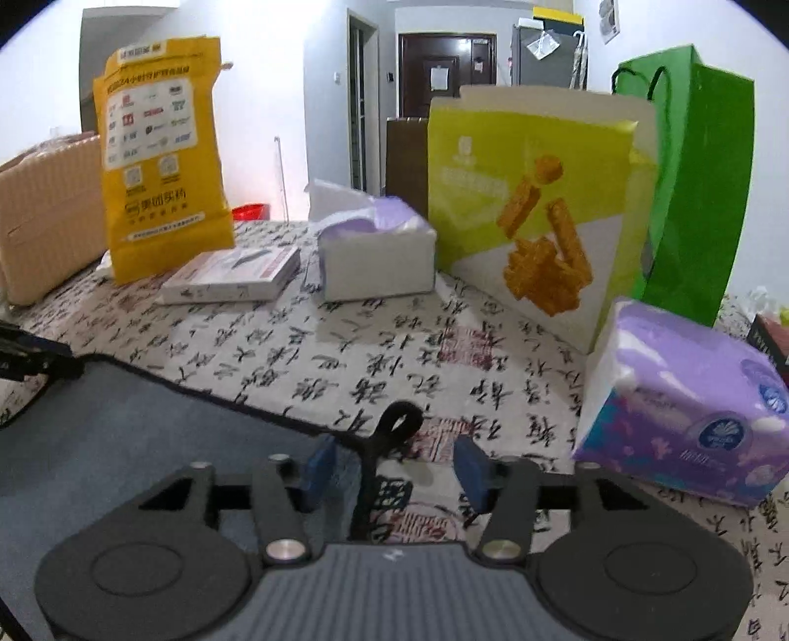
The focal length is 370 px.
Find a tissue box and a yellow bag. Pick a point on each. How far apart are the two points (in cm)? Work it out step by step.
Tissue box: at (379, 250), depth ≈ 30.2 cm
Yellow bag: at (165, 205), depth ≈ 35.5 cm
Difference in the image plane ≈ 28.2 cm
Depth difference = 35.5 − 30.2 = 5.3 cm
Distance = √(difference in the image plane² + depth difference²) = √(28.2² + 5.3²) = 28.7 cm
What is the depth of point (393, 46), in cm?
330.4
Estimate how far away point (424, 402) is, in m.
0.221
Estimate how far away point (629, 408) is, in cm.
14.2
